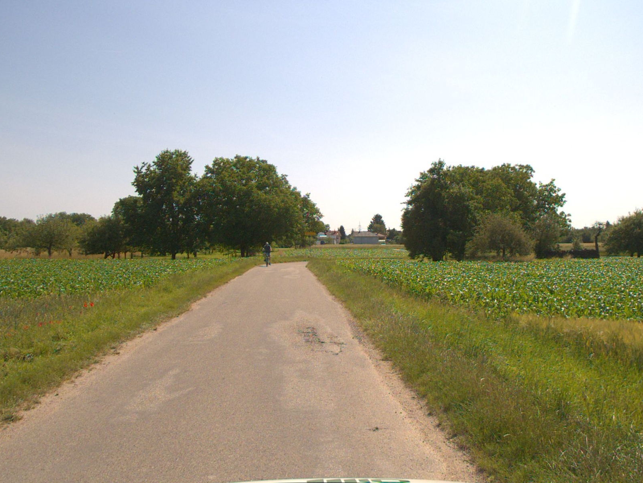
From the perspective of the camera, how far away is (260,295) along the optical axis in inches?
729

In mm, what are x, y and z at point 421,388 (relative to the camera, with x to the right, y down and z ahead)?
(1012, 1419, 6581)

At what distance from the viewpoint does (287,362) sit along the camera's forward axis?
26.8 ft

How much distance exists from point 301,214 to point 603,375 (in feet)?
229

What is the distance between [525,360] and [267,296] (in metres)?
11.5

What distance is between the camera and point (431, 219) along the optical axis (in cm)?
6528

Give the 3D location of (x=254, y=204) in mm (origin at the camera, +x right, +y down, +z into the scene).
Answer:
(-7918, -4180, 76257)

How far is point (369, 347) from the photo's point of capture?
942cm

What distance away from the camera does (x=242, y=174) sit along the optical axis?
79111mm

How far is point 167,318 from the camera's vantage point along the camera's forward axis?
13324 millimetres

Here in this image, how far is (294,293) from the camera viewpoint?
762 inches

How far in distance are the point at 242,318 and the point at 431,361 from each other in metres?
6.20

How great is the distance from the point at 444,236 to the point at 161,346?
58.0 metres

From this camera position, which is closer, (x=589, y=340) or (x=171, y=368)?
(x=171, y=368)

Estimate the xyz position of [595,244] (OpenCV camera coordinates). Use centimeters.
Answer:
(3370, 37, 7960)

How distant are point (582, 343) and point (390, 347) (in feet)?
9.00

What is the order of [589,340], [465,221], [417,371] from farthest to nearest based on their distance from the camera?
[465,221] → [589,340] → [417,371]

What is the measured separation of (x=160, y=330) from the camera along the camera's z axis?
1164cm

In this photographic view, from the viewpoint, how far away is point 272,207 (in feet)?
249

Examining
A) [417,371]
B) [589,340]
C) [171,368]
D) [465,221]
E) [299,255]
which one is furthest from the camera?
[299,255]

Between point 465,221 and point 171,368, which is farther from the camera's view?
point 465,221

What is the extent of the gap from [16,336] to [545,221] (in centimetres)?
7520

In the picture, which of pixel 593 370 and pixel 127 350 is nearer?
pixel 593 370
